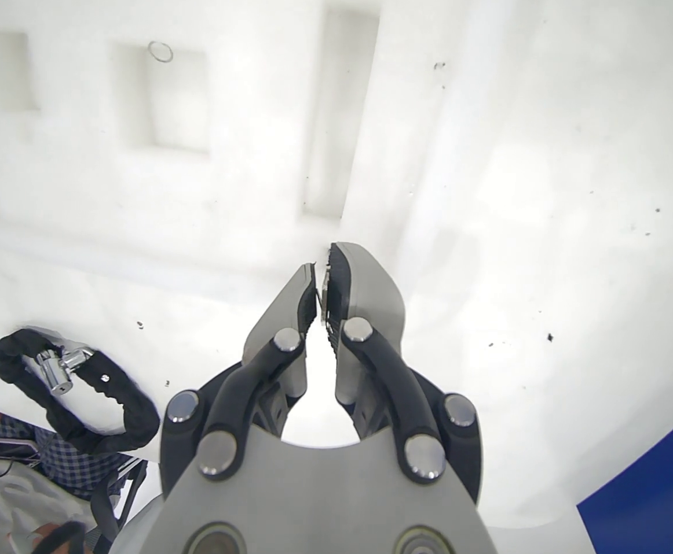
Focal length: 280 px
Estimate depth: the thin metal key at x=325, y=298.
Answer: I'd estimate 12.4 centimeters.
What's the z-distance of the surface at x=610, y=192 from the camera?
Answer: The depth is 15.0 centimeters.
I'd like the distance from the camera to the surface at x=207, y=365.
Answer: Looks like 26.9 centimeters.
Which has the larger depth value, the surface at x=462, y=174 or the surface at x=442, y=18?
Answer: The surface at x=462, y=174 is deeper.
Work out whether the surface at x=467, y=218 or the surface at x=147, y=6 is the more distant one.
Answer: Looks like the surface at x=467, y=218.
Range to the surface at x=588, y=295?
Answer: Its depth is about 18.8 centimeters.
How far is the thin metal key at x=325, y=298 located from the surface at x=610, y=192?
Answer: Roughly 17.9 centimeters in a straight line.
